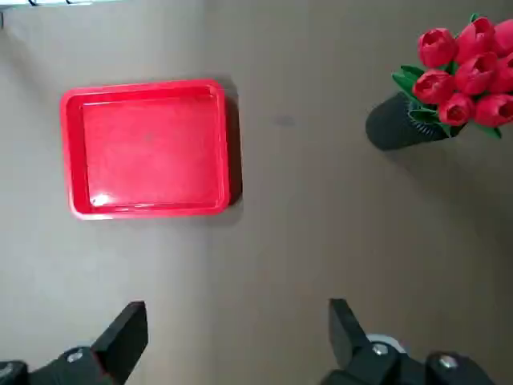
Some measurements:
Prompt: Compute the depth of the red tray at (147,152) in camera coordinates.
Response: It's 64.1 centimetres away.

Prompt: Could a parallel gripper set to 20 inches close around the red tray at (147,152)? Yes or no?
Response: Yes.

